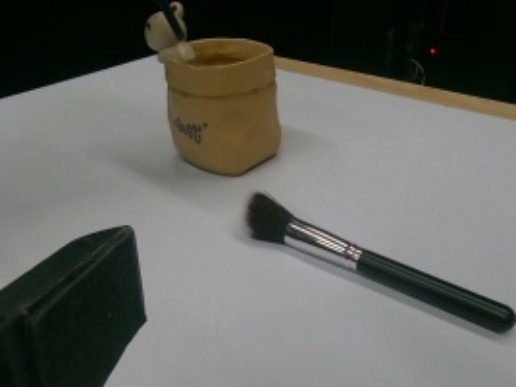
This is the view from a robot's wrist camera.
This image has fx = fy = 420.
1. How about the tan pot at (222, 104), does it exceed 40 millimetres across?
yep
